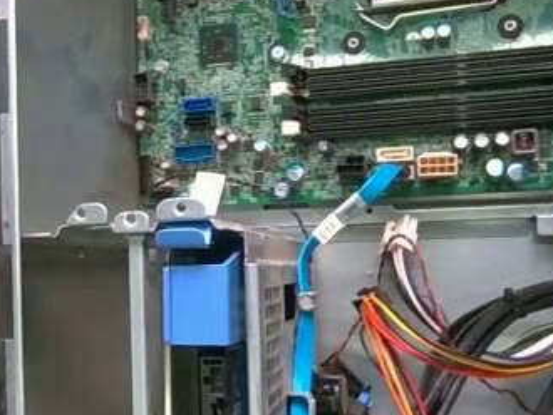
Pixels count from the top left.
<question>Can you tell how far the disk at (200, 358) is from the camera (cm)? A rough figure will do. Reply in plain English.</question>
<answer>I'd estimate 22cm.</answer>
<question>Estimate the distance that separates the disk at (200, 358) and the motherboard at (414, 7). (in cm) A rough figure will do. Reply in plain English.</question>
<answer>Just about 22cm.</answer>
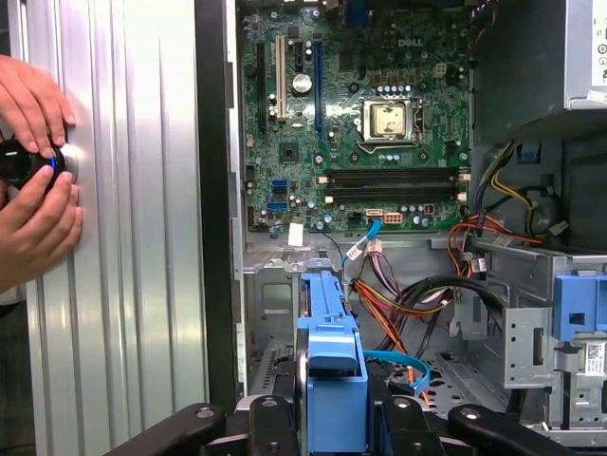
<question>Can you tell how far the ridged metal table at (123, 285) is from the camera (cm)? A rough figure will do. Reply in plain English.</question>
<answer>I'd estimate 45cm.</answer>
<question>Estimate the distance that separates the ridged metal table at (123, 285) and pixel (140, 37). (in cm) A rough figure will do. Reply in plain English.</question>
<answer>Just about 29cm.</answer>
